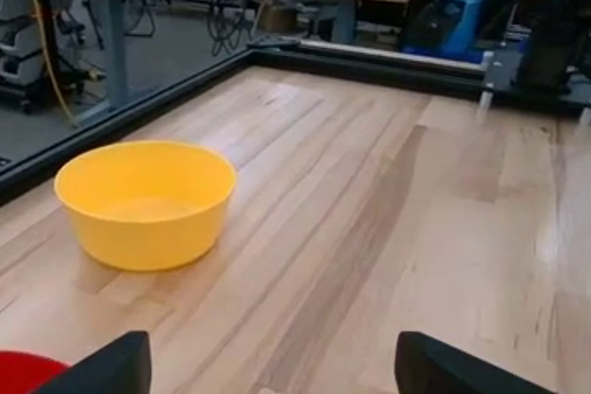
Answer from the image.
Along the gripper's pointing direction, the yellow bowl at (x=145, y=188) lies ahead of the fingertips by three hundred nineteen millimetres.
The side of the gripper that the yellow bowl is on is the left.
